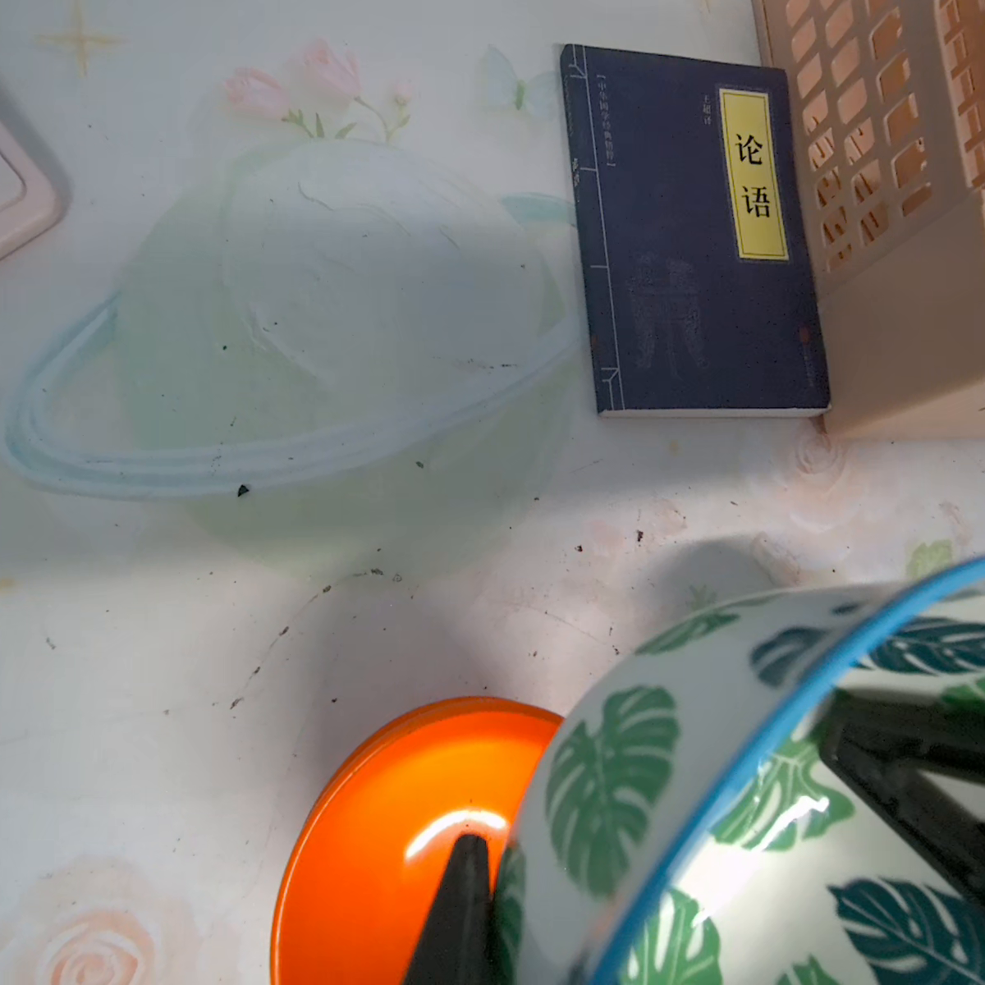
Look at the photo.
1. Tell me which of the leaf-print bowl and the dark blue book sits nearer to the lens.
leaf-print bowl
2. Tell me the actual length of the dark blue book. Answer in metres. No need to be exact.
0.18
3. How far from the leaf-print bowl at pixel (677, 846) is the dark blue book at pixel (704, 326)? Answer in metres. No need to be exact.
0.27
